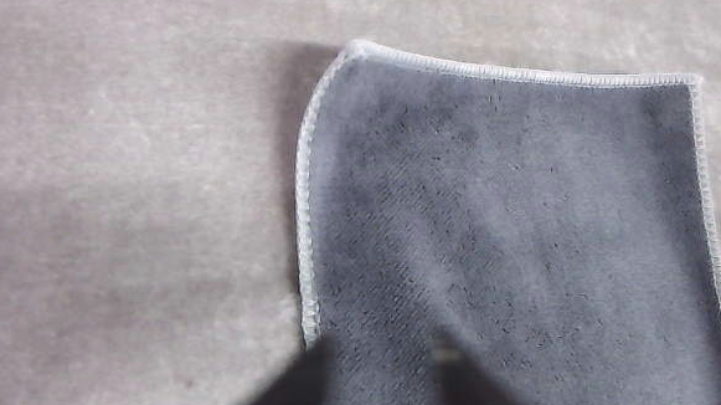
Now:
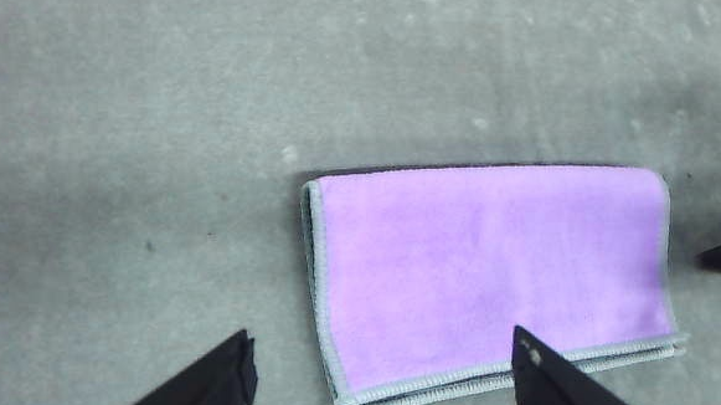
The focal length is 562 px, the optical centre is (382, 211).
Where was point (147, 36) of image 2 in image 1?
[88, 136]
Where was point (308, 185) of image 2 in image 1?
hidden
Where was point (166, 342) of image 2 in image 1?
out of view
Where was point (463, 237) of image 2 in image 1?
out of view
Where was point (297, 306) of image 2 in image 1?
out of view
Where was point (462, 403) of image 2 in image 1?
out of view
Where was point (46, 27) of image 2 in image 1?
out of view
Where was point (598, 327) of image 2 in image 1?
out of view
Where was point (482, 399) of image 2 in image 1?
out of view
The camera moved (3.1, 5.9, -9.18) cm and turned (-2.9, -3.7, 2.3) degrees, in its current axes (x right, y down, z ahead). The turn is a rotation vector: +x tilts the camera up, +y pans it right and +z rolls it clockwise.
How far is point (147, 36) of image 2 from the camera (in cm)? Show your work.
In image 1: (88, 136)
Lens distortion: small
With the camera's turn undone = (88, 136) rotated by (2.9, 3.7, -2.3) degrees = (128, 121)
Disparity in y = 121 - 36 = 85 px
Pixels from centre = 121 - 211 = -90 px
Depth = (focal length * move down - pixels from centre * move ahead) / disparity = (562 * 5.9 - (-90) * (-9.18)) / 85 = (3315.8 - 826.2) / 85 = 2489.6 / 85 = 29.3 cm
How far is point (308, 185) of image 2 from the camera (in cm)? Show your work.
In image 1: hidden, so can't triangulate
Depth by eye ~ 29.7 cm
